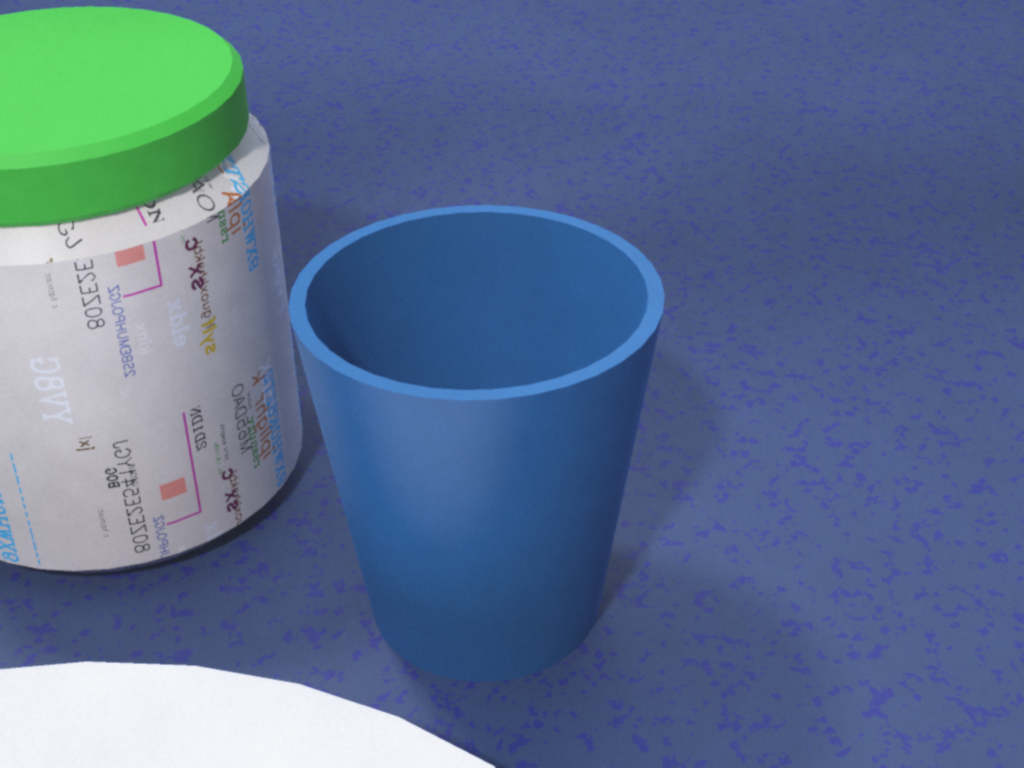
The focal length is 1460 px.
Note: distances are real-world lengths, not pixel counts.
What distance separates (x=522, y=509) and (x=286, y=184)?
24.6cm

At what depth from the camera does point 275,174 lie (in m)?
0.485

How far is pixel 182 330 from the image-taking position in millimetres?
293

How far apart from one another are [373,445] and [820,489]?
132mm

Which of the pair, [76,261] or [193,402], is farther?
[193,402]

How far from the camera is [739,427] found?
365mm

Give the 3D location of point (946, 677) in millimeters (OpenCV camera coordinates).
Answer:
(88, 59, 294)

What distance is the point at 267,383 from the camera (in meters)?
0.321

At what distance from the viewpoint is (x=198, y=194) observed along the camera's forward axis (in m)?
0.288

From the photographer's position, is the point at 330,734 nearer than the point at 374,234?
Yes

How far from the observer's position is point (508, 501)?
26.0 centimetres

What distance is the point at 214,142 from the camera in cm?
28.8

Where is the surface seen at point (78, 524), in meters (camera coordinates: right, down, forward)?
(-0.092, 0.030, 0.308)

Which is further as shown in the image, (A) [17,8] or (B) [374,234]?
(A) [17,8]

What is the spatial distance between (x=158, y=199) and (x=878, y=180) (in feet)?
0.893

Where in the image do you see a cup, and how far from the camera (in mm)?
[486,470], 254 mm

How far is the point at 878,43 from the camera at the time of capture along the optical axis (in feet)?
1.882

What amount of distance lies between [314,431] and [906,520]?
0.476 feet
